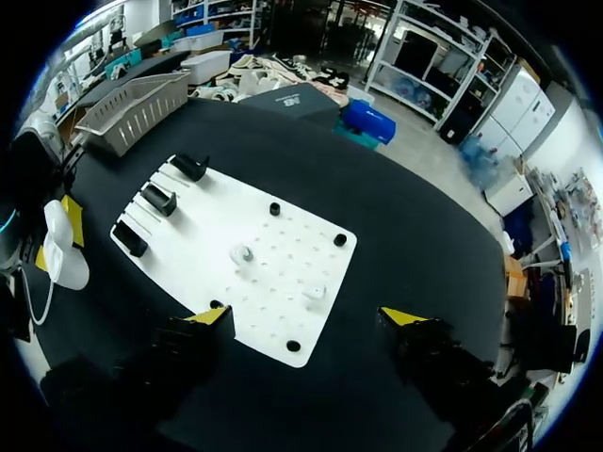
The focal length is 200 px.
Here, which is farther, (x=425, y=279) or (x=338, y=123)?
(x=338, y=123)

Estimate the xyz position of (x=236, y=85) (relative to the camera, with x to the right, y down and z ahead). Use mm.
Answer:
(-346, -754, 732)

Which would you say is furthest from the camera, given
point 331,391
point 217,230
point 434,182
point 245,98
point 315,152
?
point 434,182

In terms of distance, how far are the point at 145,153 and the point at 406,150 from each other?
6.720ft

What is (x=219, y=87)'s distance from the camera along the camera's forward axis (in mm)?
708

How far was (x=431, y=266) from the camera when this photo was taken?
0.238 meters

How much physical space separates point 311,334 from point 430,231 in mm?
232

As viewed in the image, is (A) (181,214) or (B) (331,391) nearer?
(B) (331,391)

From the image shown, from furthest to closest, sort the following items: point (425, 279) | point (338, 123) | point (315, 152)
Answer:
point (338, 123) → point (315, 152) → point (425, 279)

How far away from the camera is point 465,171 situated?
1.814 meters

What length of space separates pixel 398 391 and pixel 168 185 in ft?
1.293

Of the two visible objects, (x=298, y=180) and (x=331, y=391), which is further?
(x=298, y=180)

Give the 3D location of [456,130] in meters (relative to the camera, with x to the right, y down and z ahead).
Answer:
(2.070, -1.461, 1.847)

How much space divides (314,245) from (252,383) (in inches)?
6.35

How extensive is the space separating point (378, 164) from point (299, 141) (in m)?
0.139

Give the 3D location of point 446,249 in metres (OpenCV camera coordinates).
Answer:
(0.222, 0.020, 0.257)

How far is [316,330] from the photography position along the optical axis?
178 millimetres

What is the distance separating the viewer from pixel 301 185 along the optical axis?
0.258m

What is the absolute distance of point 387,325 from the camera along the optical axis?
0.089 meters

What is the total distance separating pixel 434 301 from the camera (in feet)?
0.710

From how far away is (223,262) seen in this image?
191 millimetres

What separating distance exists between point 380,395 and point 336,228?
20.6 centimetres

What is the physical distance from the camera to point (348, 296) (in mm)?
205
